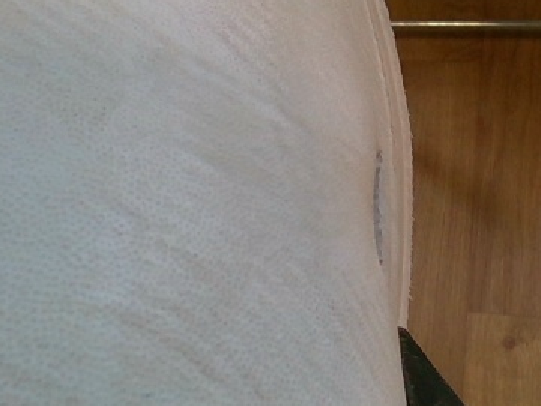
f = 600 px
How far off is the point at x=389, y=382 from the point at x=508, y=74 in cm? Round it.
58 centimetres

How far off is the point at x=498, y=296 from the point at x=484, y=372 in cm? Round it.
7 centimetres

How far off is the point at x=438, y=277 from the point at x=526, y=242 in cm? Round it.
8 centimetres

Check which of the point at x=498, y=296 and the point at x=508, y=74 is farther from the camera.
the point at x=508, y=74

